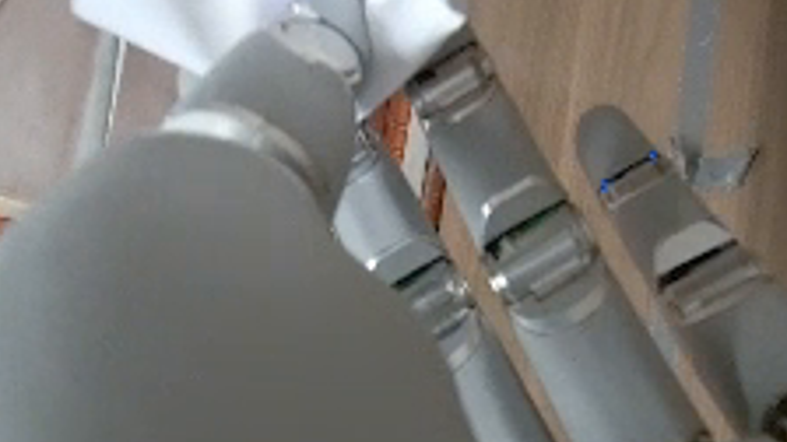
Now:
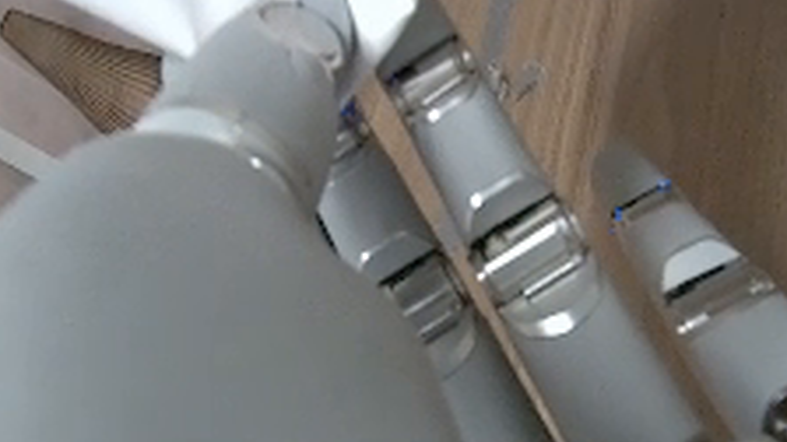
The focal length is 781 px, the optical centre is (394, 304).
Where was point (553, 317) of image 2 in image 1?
moved
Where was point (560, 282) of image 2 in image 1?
moved
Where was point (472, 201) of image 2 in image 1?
moved
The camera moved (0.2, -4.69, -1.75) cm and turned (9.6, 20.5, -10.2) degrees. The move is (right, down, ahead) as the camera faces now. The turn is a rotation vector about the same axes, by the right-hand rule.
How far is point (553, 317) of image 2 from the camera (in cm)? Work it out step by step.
Same point in image 1: it moved, so can't triangulate
Depth ~ 10.7 cm
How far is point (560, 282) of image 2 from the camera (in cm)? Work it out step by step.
Same point in image 1: it moved, so can't triangulate
Depth ~ 10.9 cm
